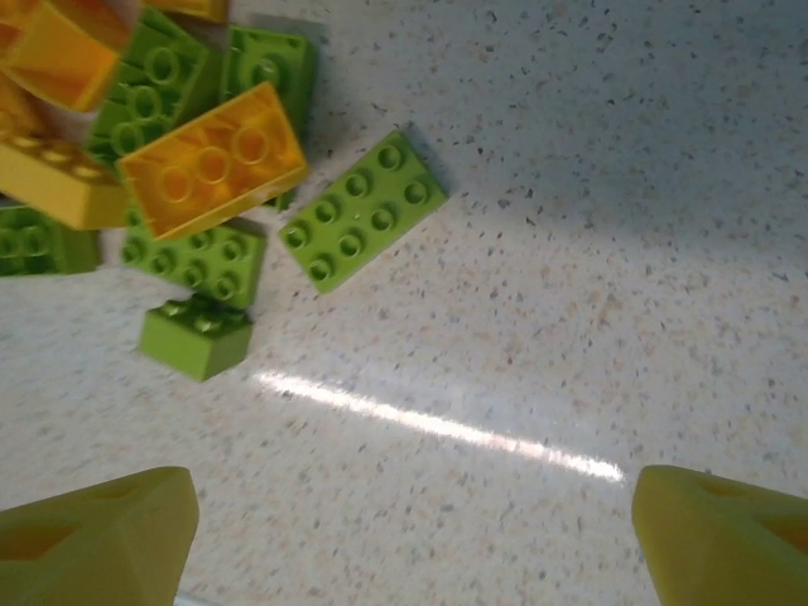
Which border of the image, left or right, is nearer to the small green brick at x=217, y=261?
left
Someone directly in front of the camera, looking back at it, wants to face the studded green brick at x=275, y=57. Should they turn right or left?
right
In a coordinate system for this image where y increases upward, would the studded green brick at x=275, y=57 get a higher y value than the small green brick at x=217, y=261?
yes
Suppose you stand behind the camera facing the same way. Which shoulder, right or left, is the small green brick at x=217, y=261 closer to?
left
